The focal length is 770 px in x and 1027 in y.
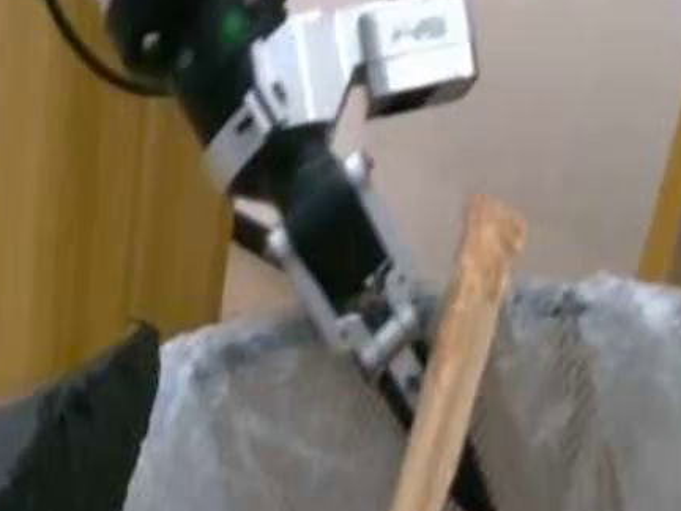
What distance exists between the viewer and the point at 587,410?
254 mm

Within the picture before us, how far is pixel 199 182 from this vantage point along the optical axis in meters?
1.092

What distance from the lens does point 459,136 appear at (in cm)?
122.6

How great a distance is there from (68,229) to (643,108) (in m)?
0.763

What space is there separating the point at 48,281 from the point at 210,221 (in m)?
0.263

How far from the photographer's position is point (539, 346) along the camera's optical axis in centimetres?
26.0

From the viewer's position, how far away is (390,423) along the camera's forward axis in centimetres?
27.0

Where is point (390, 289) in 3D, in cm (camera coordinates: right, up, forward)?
(1.7, -0.9, 25.1)

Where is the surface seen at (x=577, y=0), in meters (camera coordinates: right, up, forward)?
(0.341, 0.272, 1.098)

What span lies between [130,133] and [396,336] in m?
0.788

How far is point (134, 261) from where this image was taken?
1.035 m

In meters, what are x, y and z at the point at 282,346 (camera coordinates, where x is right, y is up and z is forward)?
(-0.019, -0.023, 0.260)

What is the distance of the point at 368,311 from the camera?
25.0 centimetres

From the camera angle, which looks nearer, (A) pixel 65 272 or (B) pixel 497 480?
(B) pixel 497 480

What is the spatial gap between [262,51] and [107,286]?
806 mm

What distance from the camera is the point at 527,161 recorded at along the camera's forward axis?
3.808ft

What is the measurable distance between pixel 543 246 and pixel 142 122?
590 millimetres

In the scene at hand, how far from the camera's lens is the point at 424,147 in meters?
1.267

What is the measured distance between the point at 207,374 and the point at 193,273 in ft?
2.941
